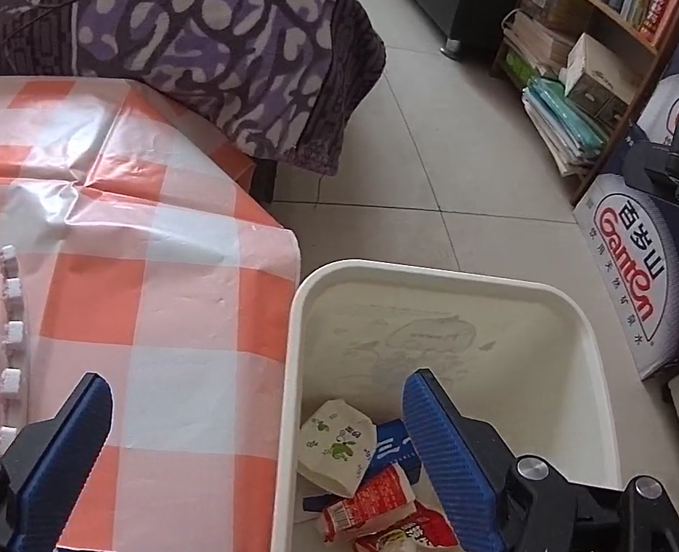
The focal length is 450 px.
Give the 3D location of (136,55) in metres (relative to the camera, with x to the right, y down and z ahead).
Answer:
(-0.197, -0.226, 0.380)

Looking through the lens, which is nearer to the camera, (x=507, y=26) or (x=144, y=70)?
(x=144, y=70)

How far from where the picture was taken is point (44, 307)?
0.214 m

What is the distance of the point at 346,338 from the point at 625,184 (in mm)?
631

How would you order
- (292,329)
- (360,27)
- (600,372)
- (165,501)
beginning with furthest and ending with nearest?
1. (360,27)
2. (600,372)
3. (292,329)
4. (165,501)

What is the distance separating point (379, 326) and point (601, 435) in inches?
7.24

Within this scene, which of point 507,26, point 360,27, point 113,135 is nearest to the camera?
point 113,135

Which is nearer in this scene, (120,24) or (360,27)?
(120,24)

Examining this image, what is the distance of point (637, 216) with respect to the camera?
2.086 ft

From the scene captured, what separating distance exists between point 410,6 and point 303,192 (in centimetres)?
105.0

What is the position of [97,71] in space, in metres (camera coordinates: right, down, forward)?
(-0.243, -0.215, 0.380)

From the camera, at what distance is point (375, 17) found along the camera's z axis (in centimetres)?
118.2

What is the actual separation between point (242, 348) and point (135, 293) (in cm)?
7.0

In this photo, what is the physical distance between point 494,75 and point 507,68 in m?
0.073

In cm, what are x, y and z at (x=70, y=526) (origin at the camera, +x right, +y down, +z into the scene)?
(-12.0, 12.1, 15.9)

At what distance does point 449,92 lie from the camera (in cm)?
97.8

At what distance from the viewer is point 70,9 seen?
0.339m

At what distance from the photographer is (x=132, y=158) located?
1.011 feet

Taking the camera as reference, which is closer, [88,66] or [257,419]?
[257,419]

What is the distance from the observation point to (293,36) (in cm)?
39.7

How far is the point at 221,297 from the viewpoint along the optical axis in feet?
0.817

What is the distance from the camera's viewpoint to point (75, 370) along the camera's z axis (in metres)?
0.202

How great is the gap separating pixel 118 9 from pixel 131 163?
201mm
